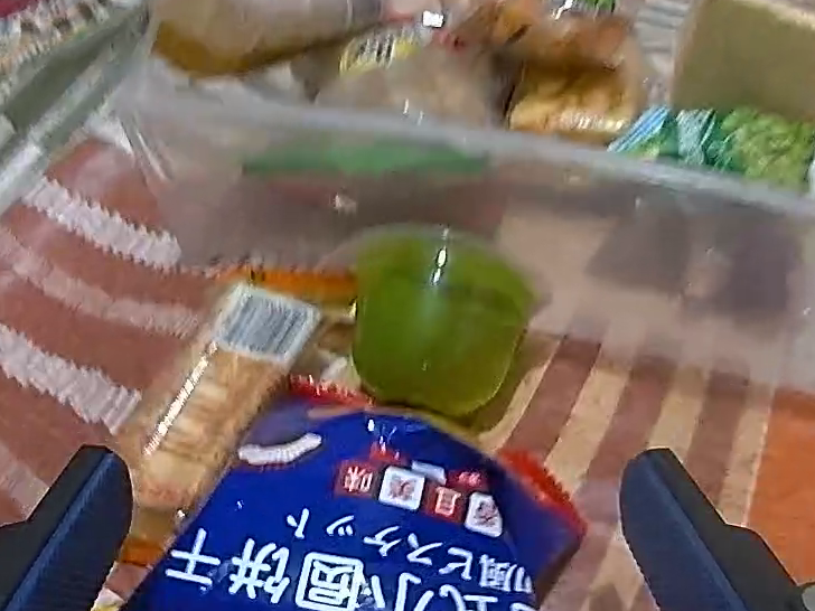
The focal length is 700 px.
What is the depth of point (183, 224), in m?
0.246
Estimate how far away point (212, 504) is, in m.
0.121
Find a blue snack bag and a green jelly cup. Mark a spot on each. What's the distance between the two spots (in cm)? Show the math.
Blue snack bag: at (350, 581), depth ~ 10.9 cm
Green jelly cup: at (445, 312), depth ~ 17.1 cm
Difference in the image plane ~ 4.8 cm
Depth difference = 17.1 - 10.9 = 6.2 cm
Distance = sqrt(difference in the image plane**2 + depth difference**2) = sqrt(4.8**2 + 6.2**2) = 7.8 cm
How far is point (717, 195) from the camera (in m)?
0.138
